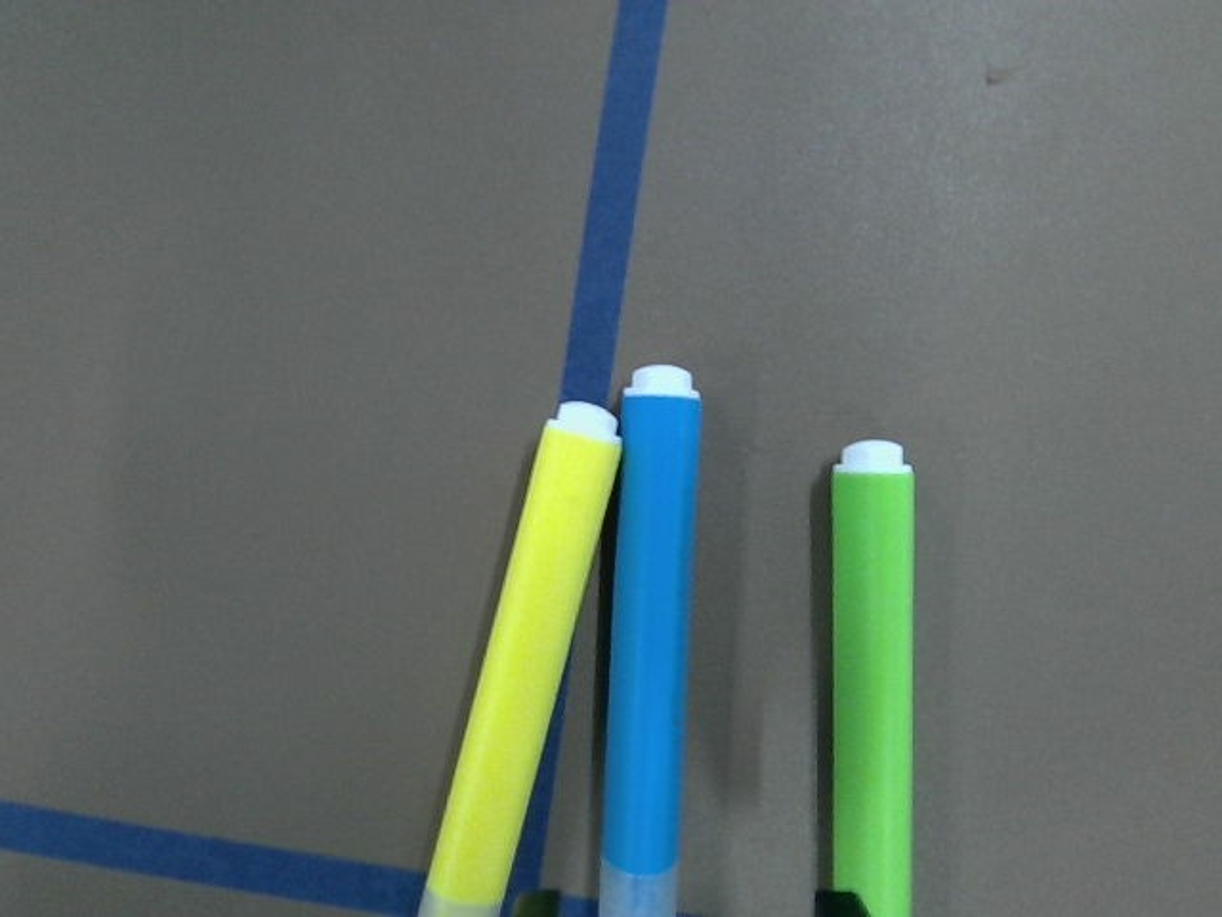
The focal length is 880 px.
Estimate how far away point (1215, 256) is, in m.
0.177
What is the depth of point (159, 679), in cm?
17.6
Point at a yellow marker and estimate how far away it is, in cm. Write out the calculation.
Location: (579, 447)
Opposite edges: (486, 655), (560, 674)
Apparent span = sqrt((560 - 486)^2 + (674 - 655)^2) = 76 px
Physical span ≈ 1.4 cm
Depth = focal length * physical span / apparent span = 880 * 1.4 / 76 = 16.2 cm
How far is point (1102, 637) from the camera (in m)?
0.176
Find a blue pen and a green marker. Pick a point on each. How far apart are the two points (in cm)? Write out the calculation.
Blue pen: pixel (638, 887), depth ≈ 16.5 cm
Green marker: pixel (871, 478), depth ≈ 16.3 cm
Offset across the image ≈ 8.8 cm
Depth offset = 16.5 - 16.3 = 0.2 cm
Total distance = sqrt(offset across the image^2 + depth offset^2) = sqrt(8.8^2 + 0.2^2) = 8.8 cm
